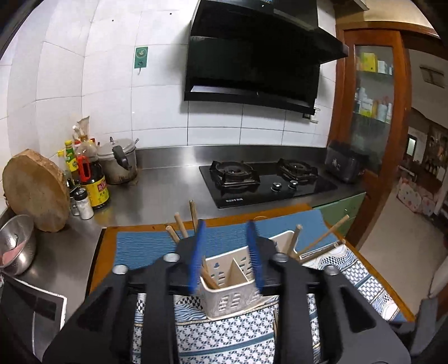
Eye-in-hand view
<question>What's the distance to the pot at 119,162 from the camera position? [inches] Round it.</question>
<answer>around 24 inches</answer>
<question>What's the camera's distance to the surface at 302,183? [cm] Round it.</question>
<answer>around 90 centimetres</answer>
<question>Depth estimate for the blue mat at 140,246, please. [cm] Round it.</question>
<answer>around 40 centimetres</answer>
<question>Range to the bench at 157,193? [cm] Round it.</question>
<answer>around 71 centimetres</answer>
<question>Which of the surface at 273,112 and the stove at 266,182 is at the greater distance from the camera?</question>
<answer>the surface at 273,112</answer>
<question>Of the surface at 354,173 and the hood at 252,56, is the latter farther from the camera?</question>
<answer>nope</answer>
